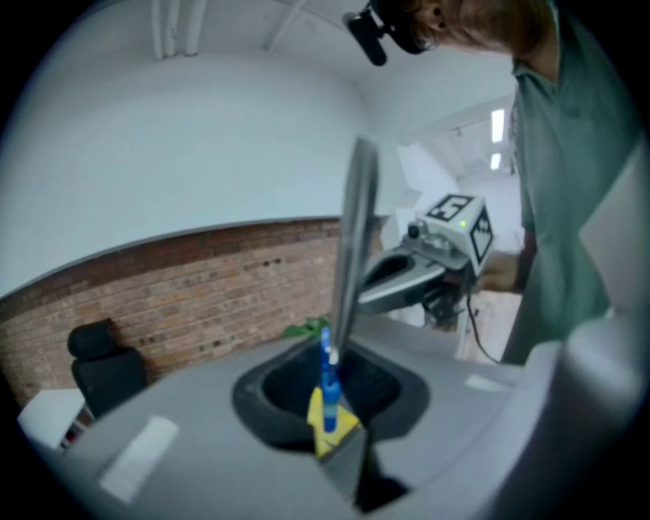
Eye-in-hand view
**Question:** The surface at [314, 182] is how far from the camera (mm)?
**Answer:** Somewhere near 833 mm.

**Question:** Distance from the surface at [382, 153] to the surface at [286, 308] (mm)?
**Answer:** Best guess: 1479 mm.

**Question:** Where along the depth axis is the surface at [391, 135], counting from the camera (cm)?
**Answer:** Roughly 111.8 cm from the viewpoint.

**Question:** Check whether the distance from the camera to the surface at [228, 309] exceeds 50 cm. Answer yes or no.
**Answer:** yes

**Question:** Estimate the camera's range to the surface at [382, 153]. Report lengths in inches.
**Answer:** It's roughly 46.1 in from the lens.

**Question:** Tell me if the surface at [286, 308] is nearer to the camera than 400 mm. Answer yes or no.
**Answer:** no

